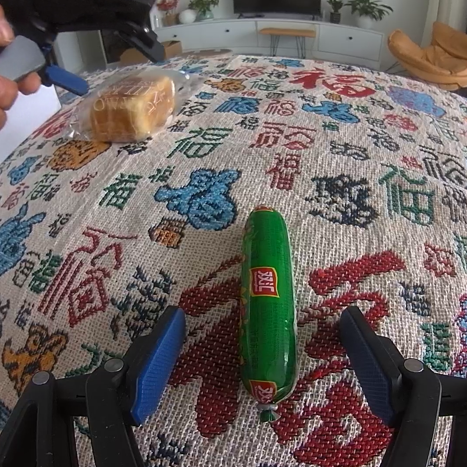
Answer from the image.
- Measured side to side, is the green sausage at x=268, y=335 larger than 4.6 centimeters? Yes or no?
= No.
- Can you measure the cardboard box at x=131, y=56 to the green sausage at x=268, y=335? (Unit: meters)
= 3.059
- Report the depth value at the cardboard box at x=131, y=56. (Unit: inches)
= 81.9
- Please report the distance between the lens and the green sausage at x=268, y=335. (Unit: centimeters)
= 9.3
